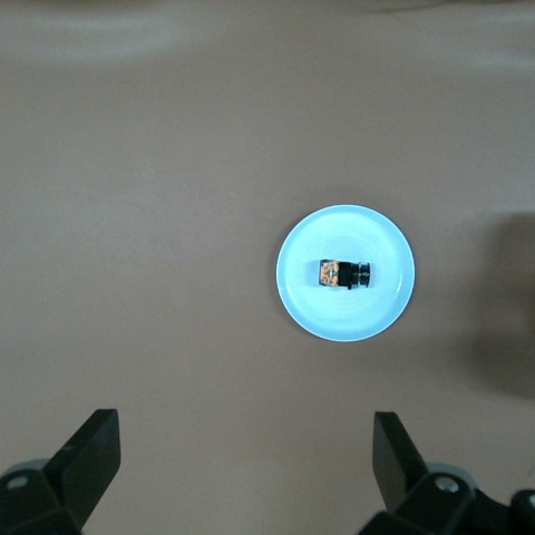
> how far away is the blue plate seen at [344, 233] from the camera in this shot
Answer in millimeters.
595 mm
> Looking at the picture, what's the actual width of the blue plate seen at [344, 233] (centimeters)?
18.6 cm
